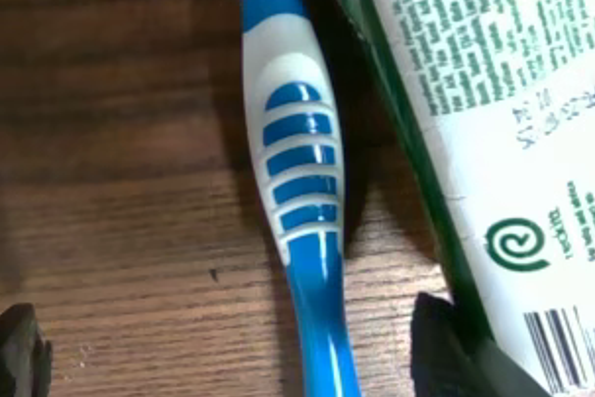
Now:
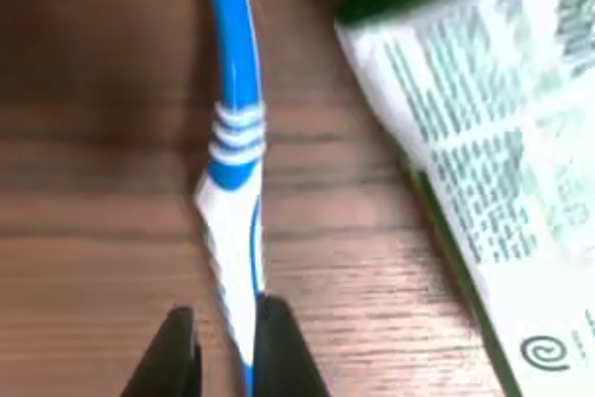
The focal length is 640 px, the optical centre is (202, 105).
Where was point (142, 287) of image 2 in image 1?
[61, 240]
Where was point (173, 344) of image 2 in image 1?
on the gripper
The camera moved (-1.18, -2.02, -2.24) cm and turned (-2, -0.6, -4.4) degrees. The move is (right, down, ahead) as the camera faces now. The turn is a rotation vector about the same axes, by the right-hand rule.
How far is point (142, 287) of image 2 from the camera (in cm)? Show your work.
In image 1: (61, 240)
Lens distortion: small
Without the rotation = (61, 240) rotated by (2, 0.6, 4.4) degrees = (60, 206)
Parallax in x = 60 - 142 = -82 px
Pixels from centre = 60 - 202 = -142 px
Depth = (focal length * move right - pixels from centre * move ahead) / parallax = (640 * (-1.18) - (-142) * (-2.24)) / (-82) = (-755.2 - 318.08) / (-82) = -1073.28 / (-82) = 13.1 cm
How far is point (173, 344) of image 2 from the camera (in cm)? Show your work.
In image 1: it moves with the camera, so can't triangulate
Depth by eye ~ 7.8 cm
